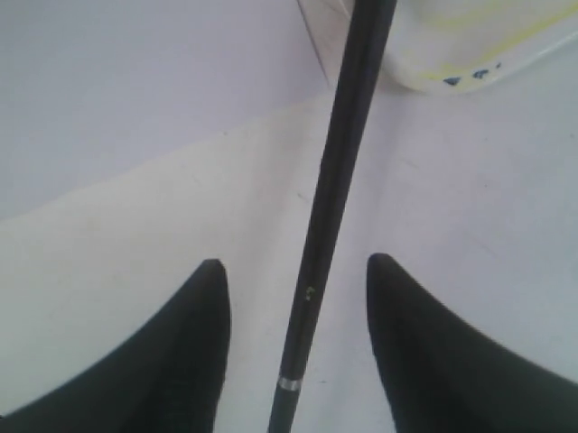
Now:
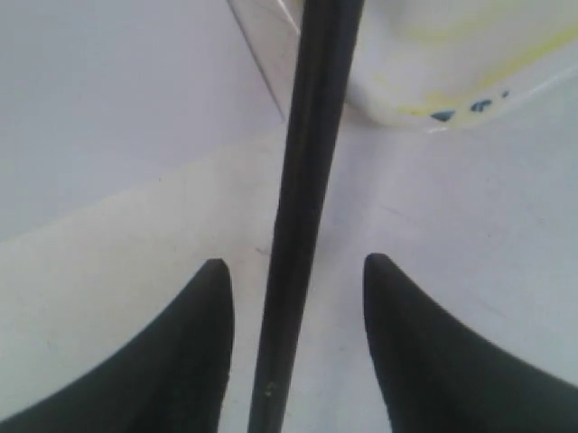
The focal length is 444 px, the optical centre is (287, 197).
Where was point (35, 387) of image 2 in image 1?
[100, 320]
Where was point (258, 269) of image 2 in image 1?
[300, 212]
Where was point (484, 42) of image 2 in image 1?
[485, 28]
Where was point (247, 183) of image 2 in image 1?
[297, 139]
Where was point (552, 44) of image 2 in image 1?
[535, 29]
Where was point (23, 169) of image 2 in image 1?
[117, 124]
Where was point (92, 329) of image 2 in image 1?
[157, 265]
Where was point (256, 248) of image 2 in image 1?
[298, 194]
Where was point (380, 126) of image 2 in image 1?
[404, 94]
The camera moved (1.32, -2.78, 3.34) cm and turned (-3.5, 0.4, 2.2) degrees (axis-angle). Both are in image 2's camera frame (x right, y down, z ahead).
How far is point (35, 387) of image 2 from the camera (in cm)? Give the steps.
In image 1: (100, 320)
Lens distortion: small
Corrected for the turn = (100, 320) rotated by (3.5, -0.4, -2.2) degrees = (104, 299)
Parallax in y = 299 - 387 = -88 px
Pixels from centre = 299 - 197 = 102 px
Depth = (focal length × move down - pixels from centre × move ahead) / parallax = (444 × (-2.78) - 102 × 3.34) / (-88) = (-1234.32 - 340.68) / (-88) = -1575 / (-88) = 17.9 cm
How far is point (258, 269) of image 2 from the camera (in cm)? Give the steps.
In image 1: (300, 212)
Lens distortion: small
Corrected for the turn = (300, 212) rotated by (3.5, -0.4, -2.2) degrees = (297, 184)
Parallax in y = 184 - 269 = -85 px
Pixels from centre = 184 - 197 = -13 px
Depth = (focal length × move down - pixels from centre × move ahead) / parallax = (444 × (-2.78) - (-13) × 3.34) / (-85) = (-1234.32 - (-43.42)) / (-85) = -1190.9 / (-85) = 14.0 cm
